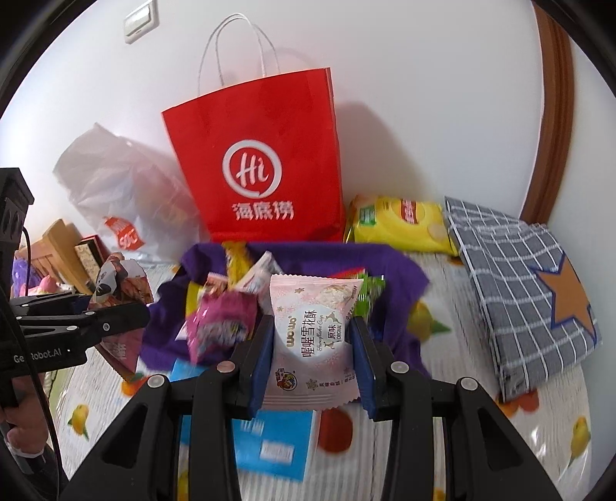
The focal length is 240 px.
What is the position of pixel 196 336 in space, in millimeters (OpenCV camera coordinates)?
(-129, 82, 230)

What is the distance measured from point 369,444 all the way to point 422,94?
0.49 m

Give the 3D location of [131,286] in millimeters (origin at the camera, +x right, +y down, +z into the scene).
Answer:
(-128, 17, 131)

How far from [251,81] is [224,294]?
9.84 inches

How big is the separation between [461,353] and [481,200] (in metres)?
0.35

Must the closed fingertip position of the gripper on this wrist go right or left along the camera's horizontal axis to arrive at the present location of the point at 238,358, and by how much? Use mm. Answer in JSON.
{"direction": "left", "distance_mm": 29}

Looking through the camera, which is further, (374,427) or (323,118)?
(323,118)

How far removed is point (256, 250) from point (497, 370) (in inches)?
14.87

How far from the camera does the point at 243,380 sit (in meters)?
0.07

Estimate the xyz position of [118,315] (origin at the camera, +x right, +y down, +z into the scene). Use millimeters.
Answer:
(-124, 34, 110)

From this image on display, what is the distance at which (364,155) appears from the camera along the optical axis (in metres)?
0.38

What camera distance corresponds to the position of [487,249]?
0.31 m

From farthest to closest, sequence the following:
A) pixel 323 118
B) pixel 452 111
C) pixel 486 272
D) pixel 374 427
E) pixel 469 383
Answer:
pixel 452 111 → pixel 486 272 → pixel 323 118 → pixel 374 427 → pixel 469 383

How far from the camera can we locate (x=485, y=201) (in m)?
0.40

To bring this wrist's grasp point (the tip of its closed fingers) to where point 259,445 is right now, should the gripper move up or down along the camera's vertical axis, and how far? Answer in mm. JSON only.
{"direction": "down", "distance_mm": 110}

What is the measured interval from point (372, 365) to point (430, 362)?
0.21m

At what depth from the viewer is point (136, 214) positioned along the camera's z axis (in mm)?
302

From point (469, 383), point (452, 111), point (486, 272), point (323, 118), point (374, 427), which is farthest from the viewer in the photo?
point (452, 111)

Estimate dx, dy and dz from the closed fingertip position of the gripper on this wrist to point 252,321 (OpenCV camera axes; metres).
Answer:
(-0.074, 0.035, 0.146)

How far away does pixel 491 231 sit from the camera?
1.122ft

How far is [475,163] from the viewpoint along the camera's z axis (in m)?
0.35

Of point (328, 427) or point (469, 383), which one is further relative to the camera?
point (328, 427)

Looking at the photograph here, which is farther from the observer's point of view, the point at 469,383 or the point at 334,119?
the point at 334,119

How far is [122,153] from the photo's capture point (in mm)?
261

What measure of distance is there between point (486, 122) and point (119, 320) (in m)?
0.56

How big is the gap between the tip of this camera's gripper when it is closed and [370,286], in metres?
0.13

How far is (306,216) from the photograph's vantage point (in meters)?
0.32
